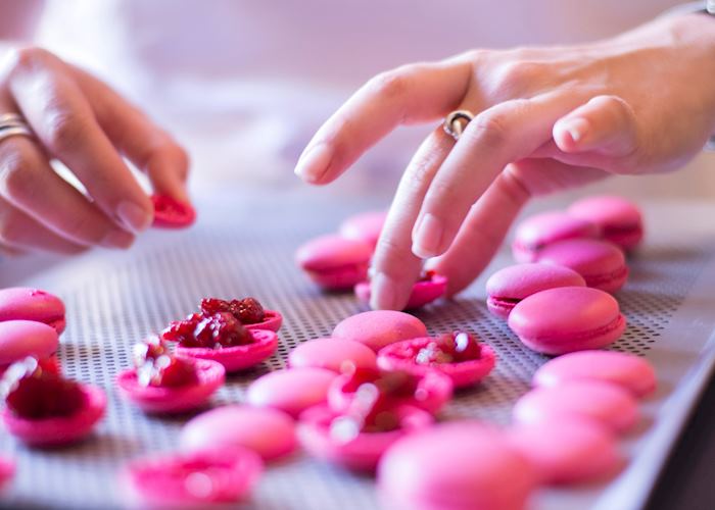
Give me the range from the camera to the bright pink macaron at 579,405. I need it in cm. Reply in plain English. 49 cm.
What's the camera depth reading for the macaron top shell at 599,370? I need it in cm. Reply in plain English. It's roughly 52 cm from the lens.
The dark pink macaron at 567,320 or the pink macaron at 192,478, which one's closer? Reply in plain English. Going with the pink macaron.
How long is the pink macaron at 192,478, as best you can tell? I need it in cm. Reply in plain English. around 4 cm
